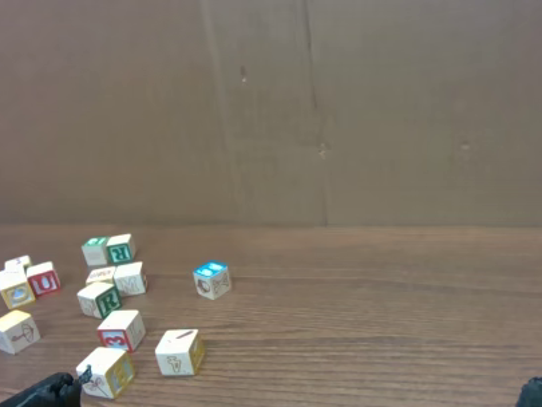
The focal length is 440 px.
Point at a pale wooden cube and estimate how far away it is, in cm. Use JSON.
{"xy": [114, 372], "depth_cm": 36.6}
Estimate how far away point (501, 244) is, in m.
0.543
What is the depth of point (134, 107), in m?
0.678
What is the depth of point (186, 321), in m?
0.463
